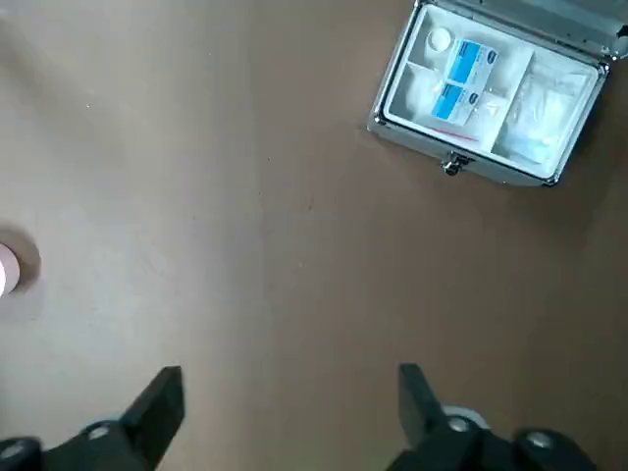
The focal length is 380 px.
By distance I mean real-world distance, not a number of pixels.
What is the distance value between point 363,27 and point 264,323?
489 millimetres

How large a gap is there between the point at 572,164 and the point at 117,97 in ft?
2.35

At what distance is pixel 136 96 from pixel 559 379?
2.722 feet

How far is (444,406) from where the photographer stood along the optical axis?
64.9 centimetres

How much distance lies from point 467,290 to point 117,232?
584 millimetres

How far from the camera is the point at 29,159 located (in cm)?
61.5

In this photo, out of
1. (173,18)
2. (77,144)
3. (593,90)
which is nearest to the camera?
(593,90)

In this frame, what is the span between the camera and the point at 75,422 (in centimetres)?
68.6

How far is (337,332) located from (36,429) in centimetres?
58.2

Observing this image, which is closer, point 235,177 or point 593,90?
point 593,90

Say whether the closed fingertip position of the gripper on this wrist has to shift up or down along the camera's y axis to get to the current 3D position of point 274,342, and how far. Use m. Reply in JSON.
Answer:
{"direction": "down", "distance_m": 0.125}

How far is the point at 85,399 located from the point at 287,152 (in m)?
0.57

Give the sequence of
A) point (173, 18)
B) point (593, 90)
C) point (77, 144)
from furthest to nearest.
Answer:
point (77, 144), point (173, 18), point (593, 90)

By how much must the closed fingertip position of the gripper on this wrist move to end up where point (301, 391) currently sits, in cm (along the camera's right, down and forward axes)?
(-1.5, 21.2, 50.1)

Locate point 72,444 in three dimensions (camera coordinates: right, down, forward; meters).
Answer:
(-0.061, 0.052, 0.094)

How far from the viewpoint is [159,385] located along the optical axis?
0.410 feet

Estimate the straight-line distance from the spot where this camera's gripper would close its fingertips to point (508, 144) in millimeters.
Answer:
464

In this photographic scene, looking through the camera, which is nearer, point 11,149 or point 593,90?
point 593,90

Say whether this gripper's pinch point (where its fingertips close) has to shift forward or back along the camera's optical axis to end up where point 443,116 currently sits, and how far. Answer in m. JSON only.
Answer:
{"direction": "forward", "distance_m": 0.335}

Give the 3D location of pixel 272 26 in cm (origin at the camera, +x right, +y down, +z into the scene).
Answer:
(-6.5, -31.7, 56.7)

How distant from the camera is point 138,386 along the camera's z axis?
0.67 meters

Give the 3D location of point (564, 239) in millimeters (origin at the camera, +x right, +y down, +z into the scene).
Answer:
(395, 4, 597)

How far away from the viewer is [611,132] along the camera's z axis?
1.870ft

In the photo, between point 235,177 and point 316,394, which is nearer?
point 235,177

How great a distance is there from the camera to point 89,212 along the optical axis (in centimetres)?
62.4

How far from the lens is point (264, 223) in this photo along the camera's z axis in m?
0.61

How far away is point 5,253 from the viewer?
2.060ft
